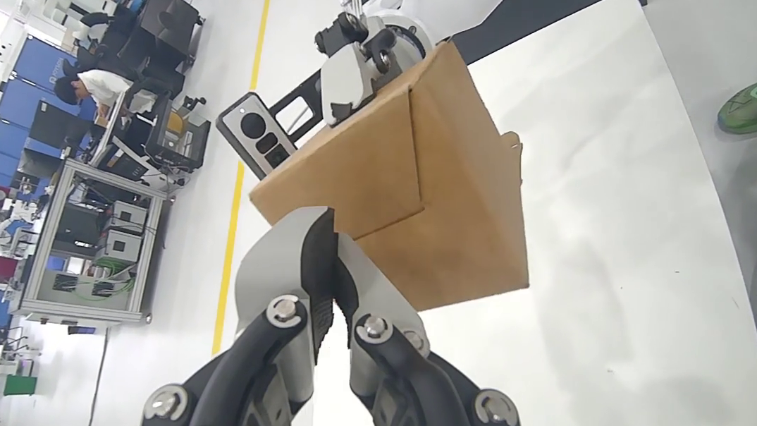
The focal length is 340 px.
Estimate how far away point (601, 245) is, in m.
0.39
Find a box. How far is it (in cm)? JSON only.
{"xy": [417, 175], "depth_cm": 12.0}
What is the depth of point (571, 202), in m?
0.43
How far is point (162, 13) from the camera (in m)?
3.67
